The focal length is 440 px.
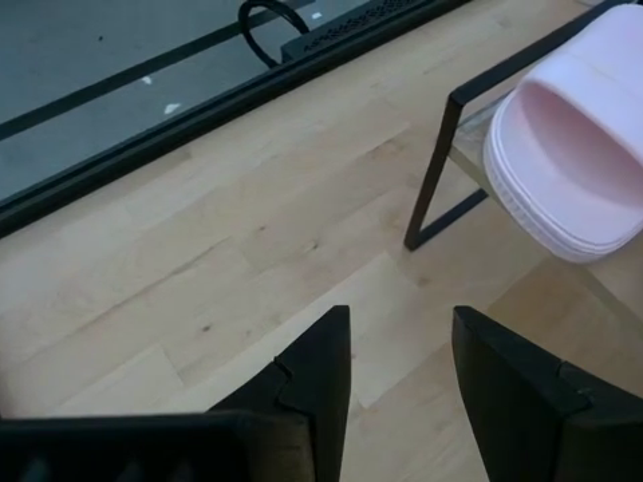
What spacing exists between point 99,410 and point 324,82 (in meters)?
0.369

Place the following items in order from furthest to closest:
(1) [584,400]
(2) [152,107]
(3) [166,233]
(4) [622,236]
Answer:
(2) [152,107], (3) [166,233], (4) [622,236], (1) [584,400]

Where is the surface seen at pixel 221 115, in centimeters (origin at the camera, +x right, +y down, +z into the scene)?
(-9.8, -12.4, 44.1)

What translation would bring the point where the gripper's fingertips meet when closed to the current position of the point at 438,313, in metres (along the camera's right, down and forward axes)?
(0.078, 0.041, 0.249)

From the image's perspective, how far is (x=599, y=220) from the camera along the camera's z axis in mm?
200

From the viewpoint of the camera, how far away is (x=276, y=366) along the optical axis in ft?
0.241

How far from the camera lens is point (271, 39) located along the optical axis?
171.7 cm

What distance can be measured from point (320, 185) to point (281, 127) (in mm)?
80

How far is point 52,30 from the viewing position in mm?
1769

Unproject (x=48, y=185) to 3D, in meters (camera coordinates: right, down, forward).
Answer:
(-0.237, -0.049, 0.401)

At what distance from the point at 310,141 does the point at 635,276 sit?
0.312m

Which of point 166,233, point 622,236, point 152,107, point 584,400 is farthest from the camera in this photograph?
point 152,107

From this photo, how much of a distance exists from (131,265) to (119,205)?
6.3cm

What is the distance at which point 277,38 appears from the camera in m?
1.720

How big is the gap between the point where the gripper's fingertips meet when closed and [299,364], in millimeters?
42

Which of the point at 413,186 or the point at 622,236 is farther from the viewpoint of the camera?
the point at 413,186

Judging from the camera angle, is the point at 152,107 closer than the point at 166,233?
No

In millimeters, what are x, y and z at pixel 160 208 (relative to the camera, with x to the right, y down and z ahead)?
(-144, -30, 406)

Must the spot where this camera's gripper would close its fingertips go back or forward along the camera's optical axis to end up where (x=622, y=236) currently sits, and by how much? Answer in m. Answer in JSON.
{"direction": "forward", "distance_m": 0.087}

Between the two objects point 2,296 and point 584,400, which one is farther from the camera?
point 2,296

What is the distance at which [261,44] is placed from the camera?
170.5 cm

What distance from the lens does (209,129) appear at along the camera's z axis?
44.1cm

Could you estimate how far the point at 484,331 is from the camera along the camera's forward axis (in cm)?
8.6

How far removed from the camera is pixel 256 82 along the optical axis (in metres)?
0.447

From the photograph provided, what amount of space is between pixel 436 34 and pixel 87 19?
1.775m

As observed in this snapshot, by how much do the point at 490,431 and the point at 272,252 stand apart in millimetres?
315

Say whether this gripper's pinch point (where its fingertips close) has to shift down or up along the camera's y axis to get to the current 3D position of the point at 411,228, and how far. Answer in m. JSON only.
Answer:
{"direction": "up", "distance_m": 0.031}
